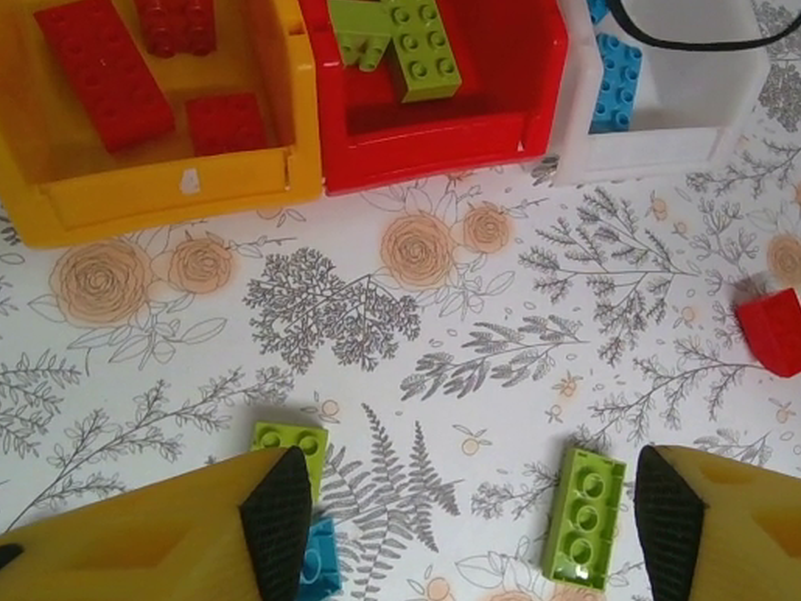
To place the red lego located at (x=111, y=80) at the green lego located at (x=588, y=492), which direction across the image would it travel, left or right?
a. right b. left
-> a
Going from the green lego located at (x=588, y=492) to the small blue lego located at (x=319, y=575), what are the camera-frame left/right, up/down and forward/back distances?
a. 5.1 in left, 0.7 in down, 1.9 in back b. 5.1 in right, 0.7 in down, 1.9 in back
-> a
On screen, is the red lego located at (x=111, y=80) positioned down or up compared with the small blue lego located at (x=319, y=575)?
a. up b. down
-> a
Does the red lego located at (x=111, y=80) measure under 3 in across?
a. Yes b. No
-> a
